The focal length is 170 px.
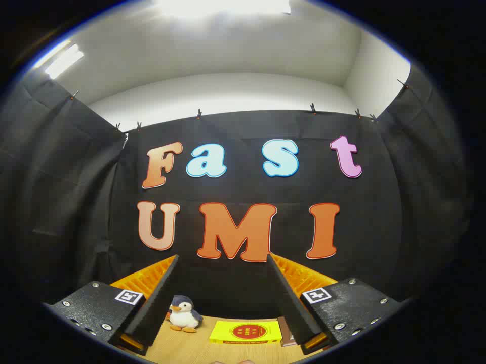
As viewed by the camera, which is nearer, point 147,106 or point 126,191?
point 126,191

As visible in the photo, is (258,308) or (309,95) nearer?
(258,308)

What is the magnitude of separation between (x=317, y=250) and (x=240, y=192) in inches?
19.12

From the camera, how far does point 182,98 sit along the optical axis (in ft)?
5.432

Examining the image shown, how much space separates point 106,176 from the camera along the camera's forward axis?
916 mm

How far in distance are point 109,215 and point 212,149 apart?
2.910 feet

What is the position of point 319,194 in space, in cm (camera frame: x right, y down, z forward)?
(35.9, 6.2, 71.7)

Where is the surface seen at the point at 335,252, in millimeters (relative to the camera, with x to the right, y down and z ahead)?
(436, 355, 609)

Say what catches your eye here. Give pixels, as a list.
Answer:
- small plush penguin [183, 314]

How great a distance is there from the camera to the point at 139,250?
2.600 feet

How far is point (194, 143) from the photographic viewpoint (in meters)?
0.979

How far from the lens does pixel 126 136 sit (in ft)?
3.838

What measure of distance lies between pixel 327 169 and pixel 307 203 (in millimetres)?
227

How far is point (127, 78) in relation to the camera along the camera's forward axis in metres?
1.655

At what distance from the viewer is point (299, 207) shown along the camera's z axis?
0.713 metres

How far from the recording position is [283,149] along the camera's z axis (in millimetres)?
834

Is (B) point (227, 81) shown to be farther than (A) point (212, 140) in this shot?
Yes

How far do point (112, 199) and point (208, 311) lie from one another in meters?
1.035
